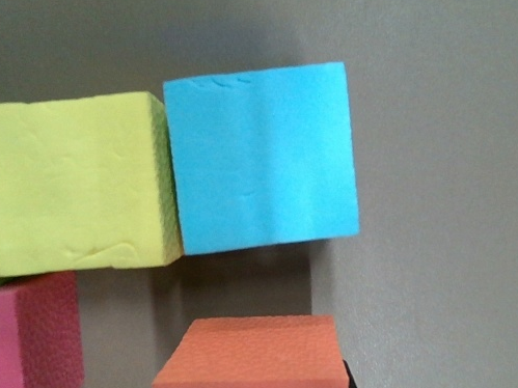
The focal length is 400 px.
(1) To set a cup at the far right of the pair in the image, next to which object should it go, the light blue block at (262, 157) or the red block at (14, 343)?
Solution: The light blue block
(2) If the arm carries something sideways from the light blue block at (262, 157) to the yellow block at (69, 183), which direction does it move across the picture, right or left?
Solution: Left
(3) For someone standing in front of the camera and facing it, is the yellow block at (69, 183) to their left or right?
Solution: Right
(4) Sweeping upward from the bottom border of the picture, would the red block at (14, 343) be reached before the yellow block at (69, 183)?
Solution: Yes
